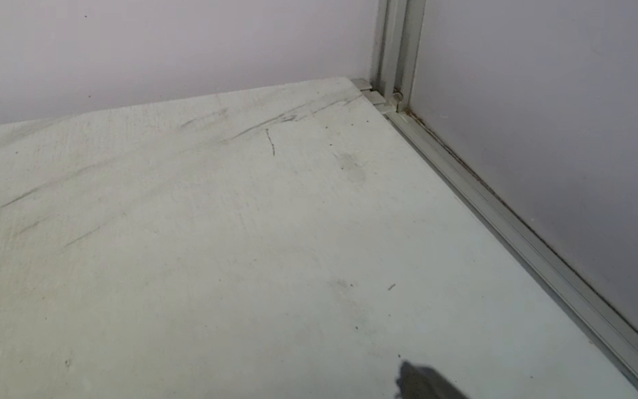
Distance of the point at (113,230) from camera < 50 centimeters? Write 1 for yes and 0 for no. 1
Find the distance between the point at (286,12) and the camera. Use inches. Approximately 17.7 inches.
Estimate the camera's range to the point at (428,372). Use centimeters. Somewhere near 10.4 centimeters.
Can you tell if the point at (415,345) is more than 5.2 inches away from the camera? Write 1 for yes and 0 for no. 1
